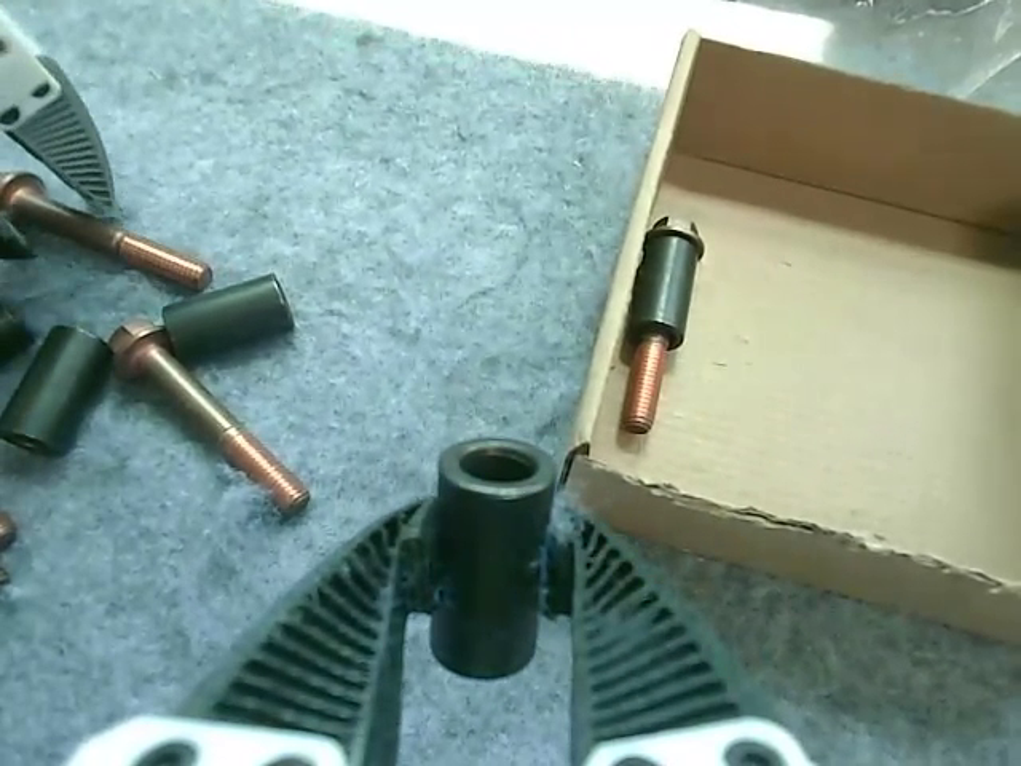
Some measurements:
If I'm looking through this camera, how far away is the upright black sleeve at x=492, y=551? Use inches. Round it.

I'd say 4 inches.

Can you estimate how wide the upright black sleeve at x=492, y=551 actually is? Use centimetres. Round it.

2 centimetres

